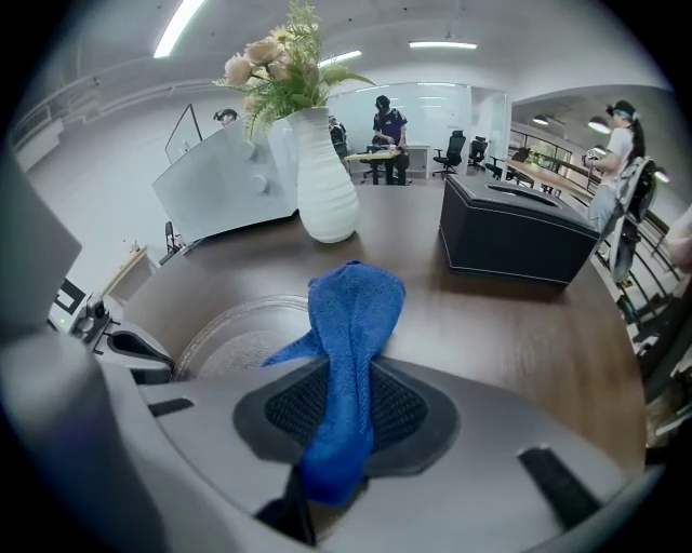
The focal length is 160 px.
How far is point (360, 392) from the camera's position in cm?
9.2

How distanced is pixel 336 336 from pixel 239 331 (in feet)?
0.46

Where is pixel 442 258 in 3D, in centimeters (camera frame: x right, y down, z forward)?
(13.5, -2.4, 21.4)

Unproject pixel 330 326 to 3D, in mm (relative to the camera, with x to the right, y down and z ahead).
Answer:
(-12, 35, 108)

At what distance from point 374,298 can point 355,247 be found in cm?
16.0

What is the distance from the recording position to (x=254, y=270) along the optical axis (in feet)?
0.87

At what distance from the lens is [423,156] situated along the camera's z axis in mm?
3393

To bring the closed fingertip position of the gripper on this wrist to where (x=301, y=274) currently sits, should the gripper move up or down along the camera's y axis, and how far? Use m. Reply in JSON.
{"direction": "up", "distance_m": 0.054}

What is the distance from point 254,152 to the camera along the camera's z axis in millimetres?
262

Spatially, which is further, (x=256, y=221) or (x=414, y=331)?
(x=256, y=221)

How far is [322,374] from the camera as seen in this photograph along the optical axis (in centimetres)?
8.9

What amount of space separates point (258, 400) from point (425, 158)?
16.303 ft

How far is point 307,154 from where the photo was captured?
0.634 feet

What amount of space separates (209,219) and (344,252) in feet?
1.42

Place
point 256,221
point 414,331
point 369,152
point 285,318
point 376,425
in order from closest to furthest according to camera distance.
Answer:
point 376,425 < point 414,331 < point 285,318 < point 256,221 < point 369,152

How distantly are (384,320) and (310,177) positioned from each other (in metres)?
0.21

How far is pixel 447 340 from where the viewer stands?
0.14 meters

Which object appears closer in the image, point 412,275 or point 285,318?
point 285,318

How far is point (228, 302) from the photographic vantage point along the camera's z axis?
215mm

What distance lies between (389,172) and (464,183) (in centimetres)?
252.7

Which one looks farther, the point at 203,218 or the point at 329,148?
the point at 203,218

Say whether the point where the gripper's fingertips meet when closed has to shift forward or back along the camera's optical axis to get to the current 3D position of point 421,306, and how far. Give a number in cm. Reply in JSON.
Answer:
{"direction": "forward", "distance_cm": 6.1}

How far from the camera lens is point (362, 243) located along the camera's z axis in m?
0.27

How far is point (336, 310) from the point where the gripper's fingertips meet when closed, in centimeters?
2.9

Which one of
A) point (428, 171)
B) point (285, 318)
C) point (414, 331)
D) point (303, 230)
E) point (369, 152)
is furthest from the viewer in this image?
point (428, 171)

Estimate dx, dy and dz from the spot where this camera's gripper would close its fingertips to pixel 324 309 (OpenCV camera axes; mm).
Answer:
(-10, -28, 10)

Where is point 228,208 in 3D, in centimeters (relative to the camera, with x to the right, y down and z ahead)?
(-31.4, -17.6, 35.5)
